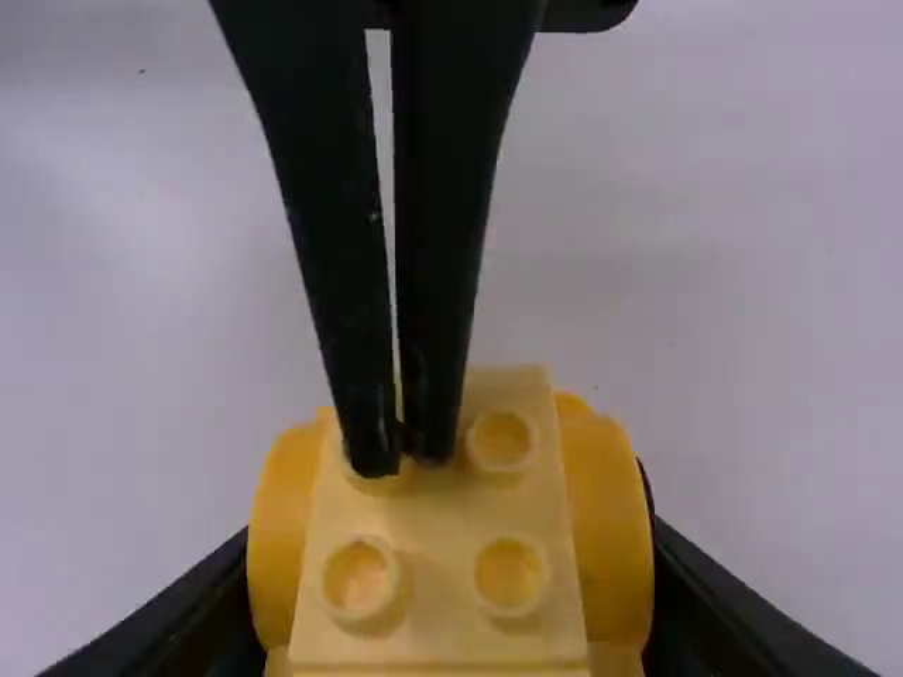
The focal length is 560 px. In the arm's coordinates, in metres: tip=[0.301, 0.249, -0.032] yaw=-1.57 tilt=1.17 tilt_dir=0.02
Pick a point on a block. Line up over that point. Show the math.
Block: at (440, 570)
Spot straight below the gripper: (457, 547)
Error right in the image ~ -0.001 m
Error up in the image ~ -0.012 m
Image right, in the arm's axes = (cos(yaw), sin(yaw)) = (cos(-1.57), sin(-1.57)) = (0.001, -1.000)
Image up, in the arm's axes = (-sin(yaw), cos(yaw)) = (1.000, 0.001)
Move = error right * image right + error up * image up = -0.001 * (0.001, -1.000) + (-0.012) * (1.000, 0.001) = (-0.012, 0.001) m
Target = tip + move = (0.301, 0.249) + (-0.012, 0.001) = (0.289, 0.250) m
Distance to move = sqrt((-0.012)**2 + 0.001**2) = 0.012 m
Lined up before moving (within 0.02 m)? 0.012 < 0.02, so yes
